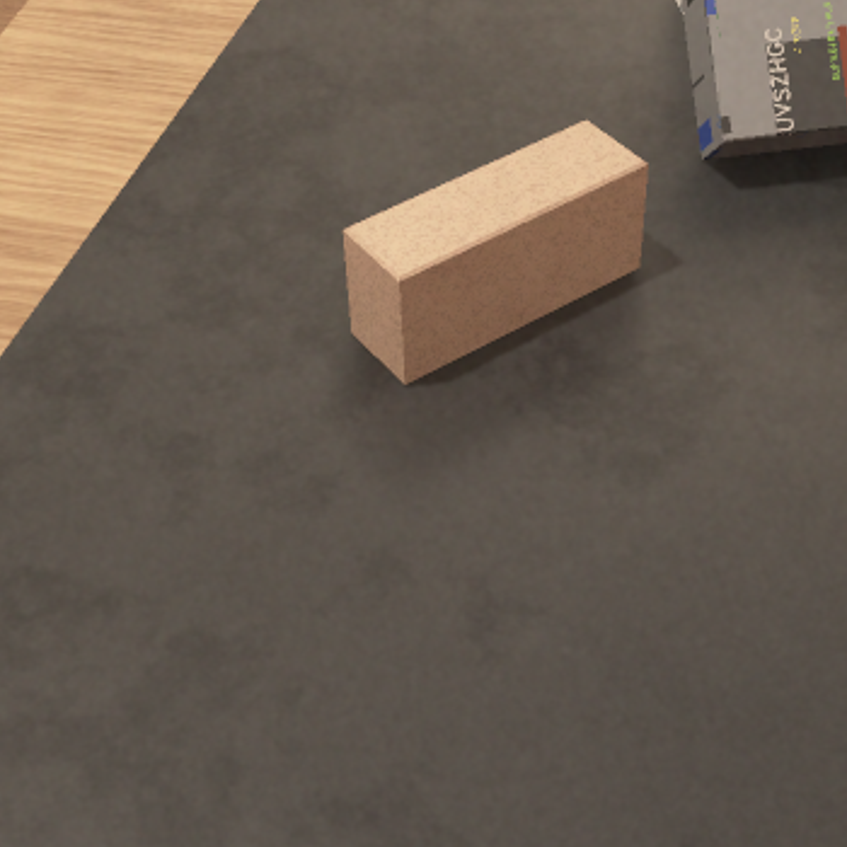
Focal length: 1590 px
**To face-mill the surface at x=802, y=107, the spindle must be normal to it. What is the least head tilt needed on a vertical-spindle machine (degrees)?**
43

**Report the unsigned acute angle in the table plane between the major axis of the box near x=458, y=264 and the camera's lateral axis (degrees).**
35

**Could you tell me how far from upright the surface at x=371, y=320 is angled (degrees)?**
0

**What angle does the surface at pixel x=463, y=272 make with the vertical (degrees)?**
0

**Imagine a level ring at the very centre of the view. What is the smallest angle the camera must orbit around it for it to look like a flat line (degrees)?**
45

